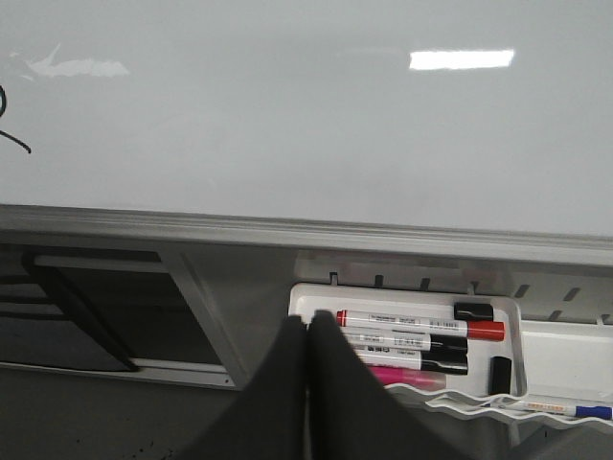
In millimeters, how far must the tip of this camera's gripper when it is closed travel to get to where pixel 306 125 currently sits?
181

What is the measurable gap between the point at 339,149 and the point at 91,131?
6.18 inches

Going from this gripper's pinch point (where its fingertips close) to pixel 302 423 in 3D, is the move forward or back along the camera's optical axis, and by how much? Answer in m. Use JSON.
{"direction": "back", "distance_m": 0.046}

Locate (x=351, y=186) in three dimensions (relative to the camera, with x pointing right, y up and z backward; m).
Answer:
(0.025, 0.021, -0.287)

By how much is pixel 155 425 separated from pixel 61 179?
2.860 feet

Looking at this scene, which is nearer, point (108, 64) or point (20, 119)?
point (108, 64)

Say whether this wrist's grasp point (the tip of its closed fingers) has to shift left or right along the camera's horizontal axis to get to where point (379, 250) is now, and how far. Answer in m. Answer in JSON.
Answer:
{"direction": "right", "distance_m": 0.043}

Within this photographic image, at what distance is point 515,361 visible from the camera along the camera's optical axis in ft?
1.26

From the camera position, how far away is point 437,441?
0.06 meters

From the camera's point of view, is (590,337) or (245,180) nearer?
(245,180)

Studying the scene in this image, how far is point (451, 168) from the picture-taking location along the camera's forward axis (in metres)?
0.27

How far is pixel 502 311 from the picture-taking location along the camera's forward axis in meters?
0.41

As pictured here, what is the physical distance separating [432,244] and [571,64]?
0.398ft

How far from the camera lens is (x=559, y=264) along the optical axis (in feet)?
0.92

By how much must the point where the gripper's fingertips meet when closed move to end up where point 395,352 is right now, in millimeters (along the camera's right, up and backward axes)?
(70, -79, -278)

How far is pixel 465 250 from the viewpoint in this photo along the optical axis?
0.943 ft

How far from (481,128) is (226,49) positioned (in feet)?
0.49

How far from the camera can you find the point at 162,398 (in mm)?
1058

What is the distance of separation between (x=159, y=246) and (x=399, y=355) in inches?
8.41

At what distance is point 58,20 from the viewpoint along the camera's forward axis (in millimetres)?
275

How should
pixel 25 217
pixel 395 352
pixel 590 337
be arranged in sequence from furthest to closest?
pixel 590 337 > pixel 395 352 > pixel 25 217

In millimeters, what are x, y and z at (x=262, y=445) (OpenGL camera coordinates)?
(-6, -30, -64)

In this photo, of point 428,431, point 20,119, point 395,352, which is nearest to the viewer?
point 428,431

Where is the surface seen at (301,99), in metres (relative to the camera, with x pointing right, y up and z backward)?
(-0.005, 0.070, -0.270)

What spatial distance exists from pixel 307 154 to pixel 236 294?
216mm

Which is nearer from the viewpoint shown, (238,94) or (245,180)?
(238,94)

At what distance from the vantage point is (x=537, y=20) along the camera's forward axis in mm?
237
